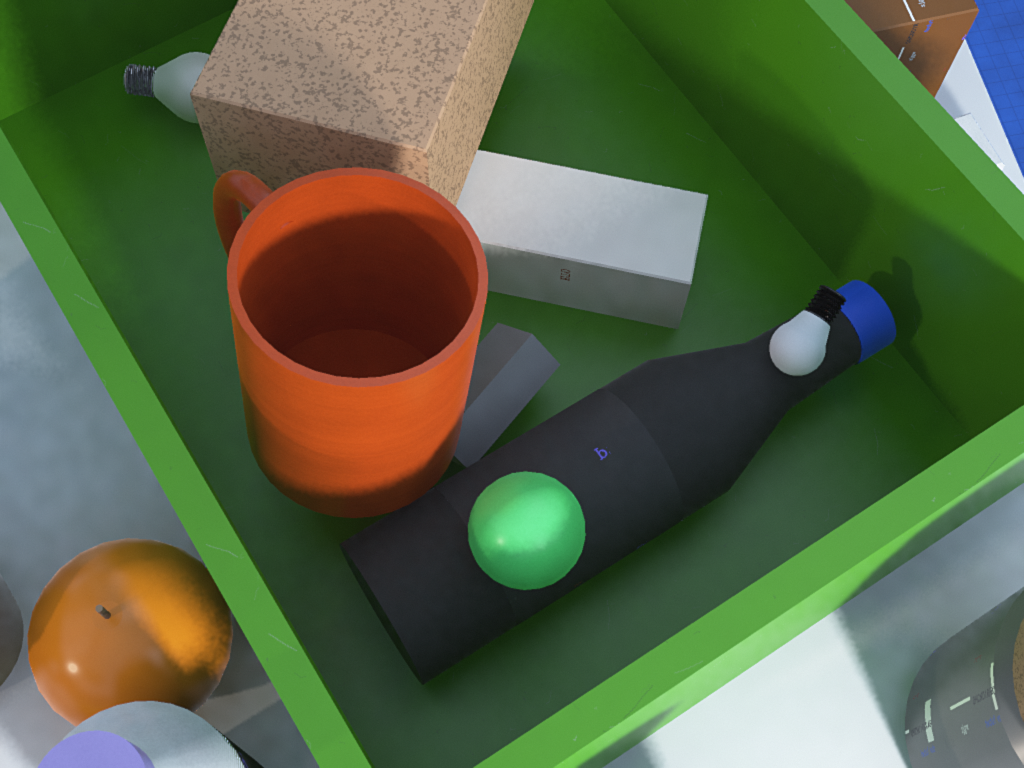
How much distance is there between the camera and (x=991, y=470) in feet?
1.347

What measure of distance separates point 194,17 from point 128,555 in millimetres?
282

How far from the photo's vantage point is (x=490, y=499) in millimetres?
431

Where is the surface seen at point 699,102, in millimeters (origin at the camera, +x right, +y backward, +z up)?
(86, -599, 130)

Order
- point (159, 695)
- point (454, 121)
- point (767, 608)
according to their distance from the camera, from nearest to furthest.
point (767, 608)
point (159, 695)
point (454, 121)

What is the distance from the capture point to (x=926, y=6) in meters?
0.534

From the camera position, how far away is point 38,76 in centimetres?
59.0

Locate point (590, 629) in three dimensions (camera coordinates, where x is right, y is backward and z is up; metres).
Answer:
(0.031, -0.507, -0.096)

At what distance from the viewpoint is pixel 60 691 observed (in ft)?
1.459

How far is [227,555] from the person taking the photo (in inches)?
15.62

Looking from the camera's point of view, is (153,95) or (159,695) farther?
(153,95)

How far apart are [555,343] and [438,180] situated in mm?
103

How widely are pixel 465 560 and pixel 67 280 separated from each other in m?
0.165

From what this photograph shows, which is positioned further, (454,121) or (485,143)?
(485,143)

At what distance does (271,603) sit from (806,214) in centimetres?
30.0

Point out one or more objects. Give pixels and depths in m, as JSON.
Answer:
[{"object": "mug", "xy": [351, 314], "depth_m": 0.497}, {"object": "ball", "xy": [526, 530], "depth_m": 0.422}]

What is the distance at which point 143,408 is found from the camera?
416mm

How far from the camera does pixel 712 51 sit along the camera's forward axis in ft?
1.851
